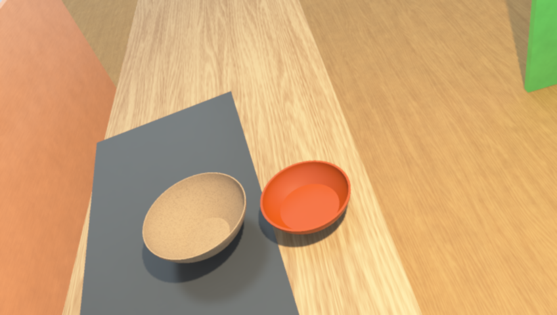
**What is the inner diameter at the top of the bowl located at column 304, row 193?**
about 13 cm

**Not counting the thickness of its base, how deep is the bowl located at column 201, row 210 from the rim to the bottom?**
about 6 cm

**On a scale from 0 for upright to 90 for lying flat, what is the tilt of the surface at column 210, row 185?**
about 32 degrees

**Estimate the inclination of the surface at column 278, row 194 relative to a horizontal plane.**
about 50 degrees

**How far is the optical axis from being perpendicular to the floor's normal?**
about 41 degrees

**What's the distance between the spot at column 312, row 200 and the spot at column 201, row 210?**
about 19 cm

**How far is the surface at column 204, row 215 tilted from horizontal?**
about 39 degrees

